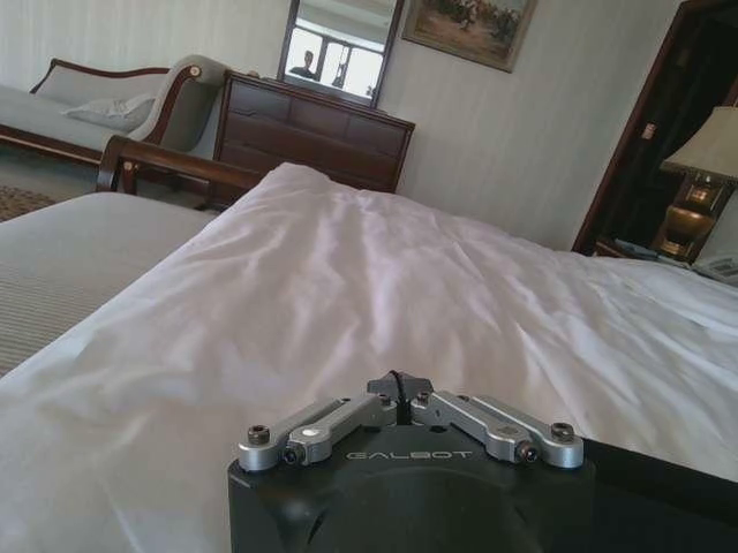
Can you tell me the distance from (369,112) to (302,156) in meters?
0.482

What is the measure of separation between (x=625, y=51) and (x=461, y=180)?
139.3cm

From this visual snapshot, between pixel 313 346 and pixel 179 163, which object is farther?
pixel 179 163

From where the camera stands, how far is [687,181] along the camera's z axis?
7.674ft

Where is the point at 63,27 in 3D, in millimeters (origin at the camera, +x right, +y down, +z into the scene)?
(-1939, -1622, 2860)

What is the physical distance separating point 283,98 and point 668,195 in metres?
2.761

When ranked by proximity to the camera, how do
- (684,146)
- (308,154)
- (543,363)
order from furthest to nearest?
(308,154) > (684,146) > (543,363)

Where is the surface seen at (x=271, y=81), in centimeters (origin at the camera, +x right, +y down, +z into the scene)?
(-59.1, -120.5, 270.2)

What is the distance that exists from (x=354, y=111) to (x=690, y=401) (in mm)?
2510

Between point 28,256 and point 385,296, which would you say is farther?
point 28,256

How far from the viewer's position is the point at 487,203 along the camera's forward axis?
3.438 metres

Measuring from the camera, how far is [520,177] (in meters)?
3.386

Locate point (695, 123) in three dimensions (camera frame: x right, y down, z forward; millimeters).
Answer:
(2202, -1082, 3062)

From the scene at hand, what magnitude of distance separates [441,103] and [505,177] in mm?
729

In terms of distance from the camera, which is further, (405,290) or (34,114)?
(34,114)

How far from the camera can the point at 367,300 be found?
0.571 m

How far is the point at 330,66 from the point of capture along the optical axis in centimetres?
301.8

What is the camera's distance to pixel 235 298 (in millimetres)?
447

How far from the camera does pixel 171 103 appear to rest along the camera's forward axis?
240.4 cm

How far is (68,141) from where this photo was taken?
2.421 m

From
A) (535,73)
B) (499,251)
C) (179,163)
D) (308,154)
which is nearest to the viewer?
(499,251)

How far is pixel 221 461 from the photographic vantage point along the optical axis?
0.269m

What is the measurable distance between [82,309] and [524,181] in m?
3.226
